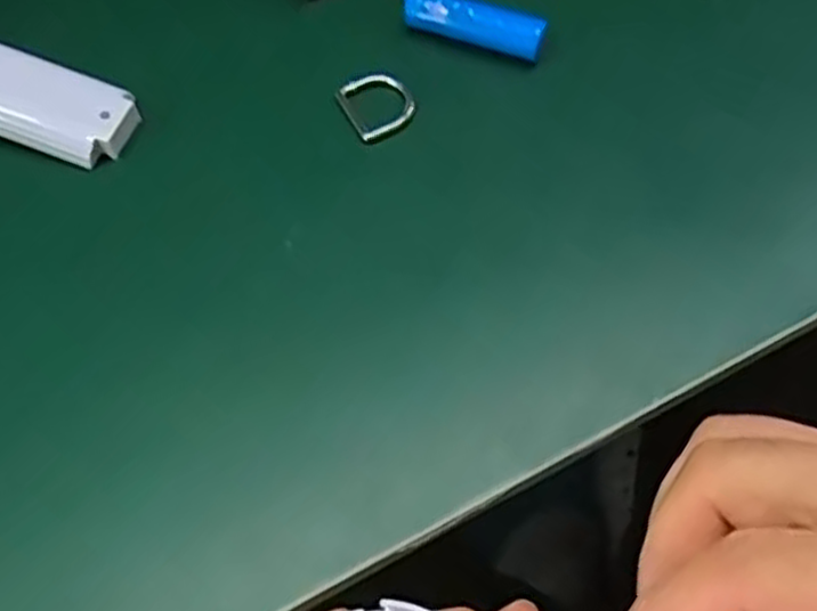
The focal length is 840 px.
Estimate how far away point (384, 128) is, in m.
0.38
